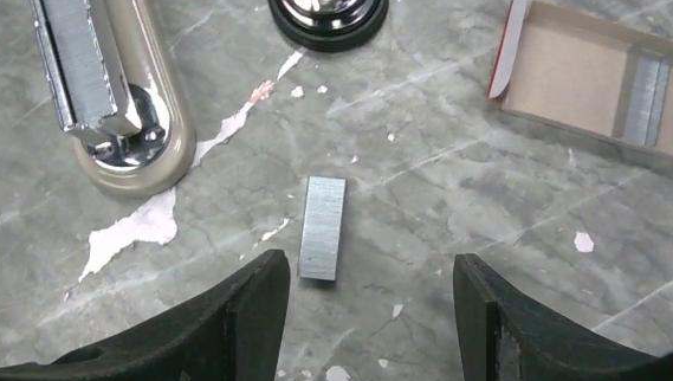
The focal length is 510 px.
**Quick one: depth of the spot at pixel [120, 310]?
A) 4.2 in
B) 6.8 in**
B

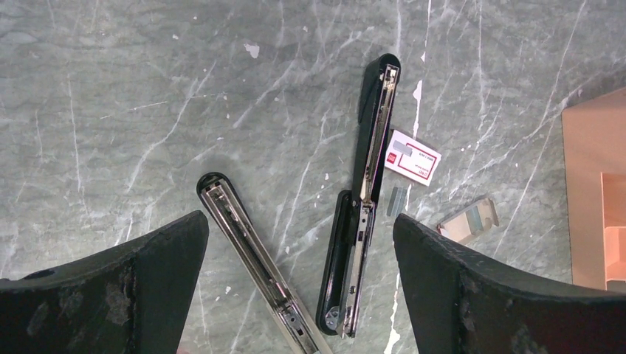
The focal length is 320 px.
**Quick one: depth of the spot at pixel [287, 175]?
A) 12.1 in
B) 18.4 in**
A

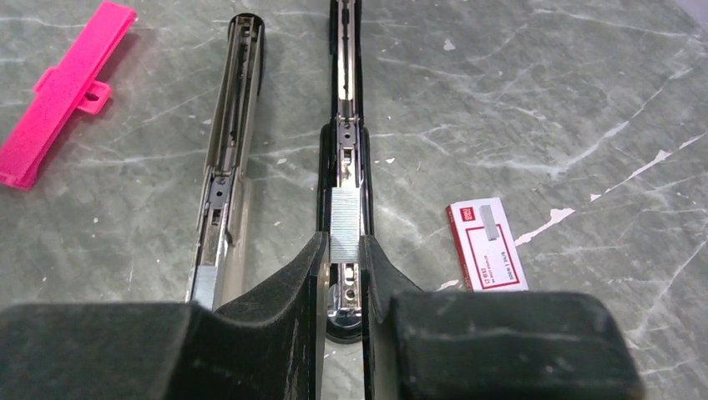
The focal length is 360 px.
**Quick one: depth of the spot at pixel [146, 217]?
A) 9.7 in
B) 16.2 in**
A

